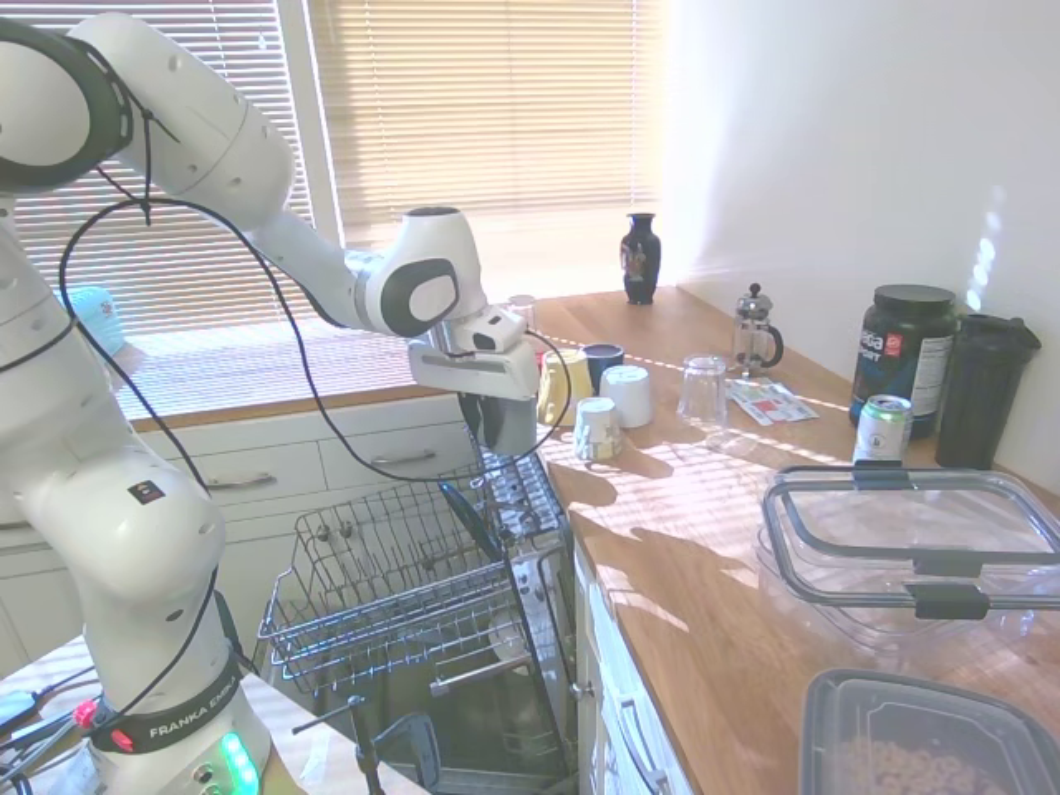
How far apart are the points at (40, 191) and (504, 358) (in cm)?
50.0
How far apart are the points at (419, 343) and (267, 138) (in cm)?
37.9
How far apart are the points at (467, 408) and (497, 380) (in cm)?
9.3
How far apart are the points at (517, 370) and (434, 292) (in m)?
0.151
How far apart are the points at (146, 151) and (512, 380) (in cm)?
47.0
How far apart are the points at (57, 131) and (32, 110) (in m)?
0.016
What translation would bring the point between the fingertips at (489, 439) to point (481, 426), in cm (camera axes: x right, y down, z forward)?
-1.1, -2.0, -1.6
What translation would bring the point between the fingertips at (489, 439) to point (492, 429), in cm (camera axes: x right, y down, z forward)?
0.6, -1.6, -2.5
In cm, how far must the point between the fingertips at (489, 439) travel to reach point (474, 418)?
4.6
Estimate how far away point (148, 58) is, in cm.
48.3
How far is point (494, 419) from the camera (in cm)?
93.2
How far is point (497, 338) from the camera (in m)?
0.807
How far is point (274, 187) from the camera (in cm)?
57.5
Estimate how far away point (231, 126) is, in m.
0.532
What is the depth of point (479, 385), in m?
0.883
